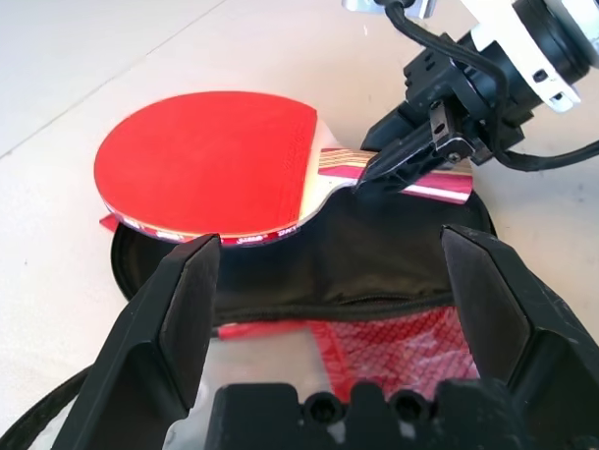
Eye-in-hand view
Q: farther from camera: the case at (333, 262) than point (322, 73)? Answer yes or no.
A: No
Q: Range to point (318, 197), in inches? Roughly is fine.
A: 10 inches
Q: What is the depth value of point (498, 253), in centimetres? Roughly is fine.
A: 9 centimetres
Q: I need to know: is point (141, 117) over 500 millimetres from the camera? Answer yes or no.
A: No
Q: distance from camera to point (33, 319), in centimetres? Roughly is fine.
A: 24 centimetres
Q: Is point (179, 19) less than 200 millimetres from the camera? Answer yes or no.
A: No
